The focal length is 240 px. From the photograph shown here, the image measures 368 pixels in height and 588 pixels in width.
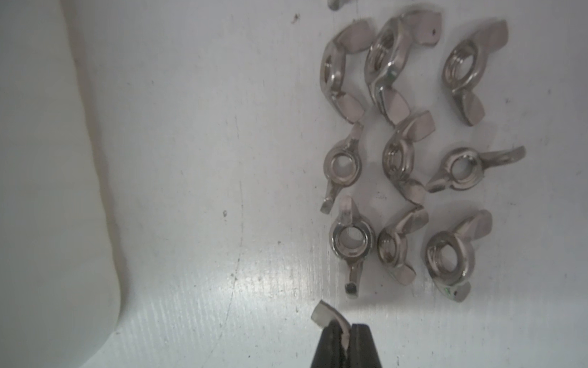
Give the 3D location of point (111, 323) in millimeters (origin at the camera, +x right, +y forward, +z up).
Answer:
(-85, 121, -61)

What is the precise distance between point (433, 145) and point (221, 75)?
0.09m

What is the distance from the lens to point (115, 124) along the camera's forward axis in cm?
11.8

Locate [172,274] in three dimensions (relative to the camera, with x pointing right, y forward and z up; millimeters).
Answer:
(-60, 125, -42)

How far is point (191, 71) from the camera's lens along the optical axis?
0.355ft

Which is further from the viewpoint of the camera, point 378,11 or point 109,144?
point 109,144

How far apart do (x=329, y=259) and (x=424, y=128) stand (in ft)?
0.22

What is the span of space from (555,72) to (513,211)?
51mm

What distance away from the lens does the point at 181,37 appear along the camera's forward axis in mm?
107

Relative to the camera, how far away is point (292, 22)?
9.8 centimetres

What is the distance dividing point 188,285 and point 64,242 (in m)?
0.05

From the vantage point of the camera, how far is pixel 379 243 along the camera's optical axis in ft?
0.34

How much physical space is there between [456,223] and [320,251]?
0.06m

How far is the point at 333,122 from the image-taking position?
10.0 centimetres

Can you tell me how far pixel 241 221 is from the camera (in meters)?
0.11

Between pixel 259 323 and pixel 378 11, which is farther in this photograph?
pixel 259 323

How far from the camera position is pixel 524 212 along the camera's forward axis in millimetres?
90

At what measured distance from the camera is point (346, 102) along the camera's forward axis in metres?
0.09

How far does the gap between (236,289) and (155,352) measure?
0.06m

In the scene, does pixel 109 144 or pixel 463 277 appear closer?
pixel 463 277

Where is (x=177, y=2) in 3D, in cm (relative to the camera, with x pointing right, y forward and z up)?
(-4.6, 10.5, 6.8)
